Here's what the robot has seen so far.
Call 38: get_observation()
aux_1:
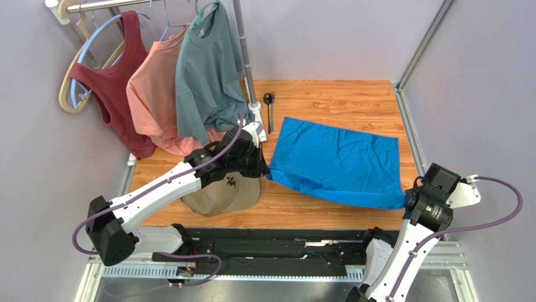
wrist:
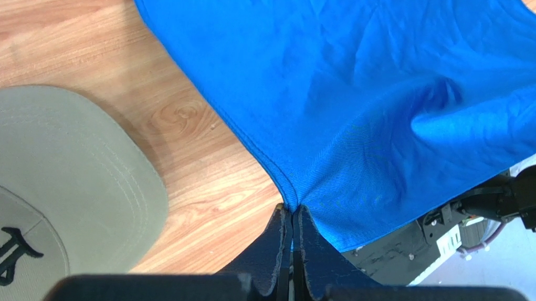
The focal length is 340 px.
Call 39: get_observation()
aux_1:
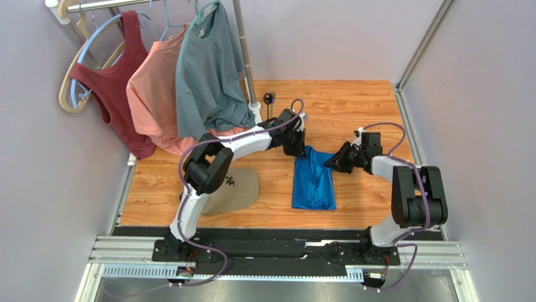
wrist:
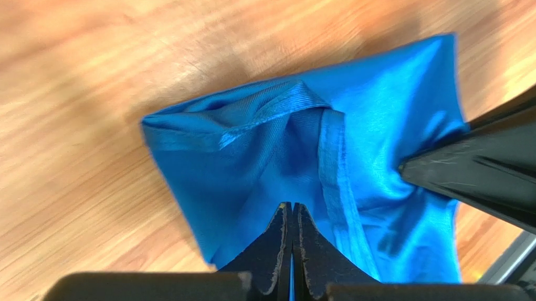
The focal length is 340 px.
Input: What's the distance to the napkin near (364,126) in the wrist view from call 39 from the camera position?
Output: 165 mm or so.
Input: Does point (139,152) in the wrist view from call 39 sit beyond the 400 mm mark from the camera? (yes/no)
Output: No
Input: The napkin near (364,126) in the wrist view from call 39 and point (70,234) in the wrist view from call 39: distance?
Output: 136 mm
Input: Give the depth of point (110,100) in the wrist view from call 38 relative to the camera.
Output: Point (110,100) in the wrist view from call 38 sits about 277 mm away.
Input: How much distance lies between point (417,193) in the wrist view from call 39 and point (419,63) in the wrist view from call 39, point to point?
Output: Straight line: 69 mm.
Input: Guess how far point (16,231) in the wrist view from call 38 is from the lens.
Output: Maybe 240 mm.
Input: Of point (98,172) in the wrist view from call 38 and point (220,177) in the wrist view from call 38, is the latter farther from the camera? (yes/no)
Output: Yes
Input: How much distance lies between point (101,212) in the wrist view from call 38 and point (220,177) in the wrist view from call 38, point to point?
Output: Straight line: 102 mm.
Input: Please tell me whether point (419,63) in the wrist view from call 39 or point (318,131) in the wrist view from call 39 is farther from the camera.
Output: point (419,63) in the wrist view from call 39
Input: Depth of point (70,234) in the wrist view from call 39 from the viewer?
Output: Around 139 mm.
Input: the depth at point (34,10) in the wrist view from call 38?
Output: Roughly 252 mm from the viewpoint.
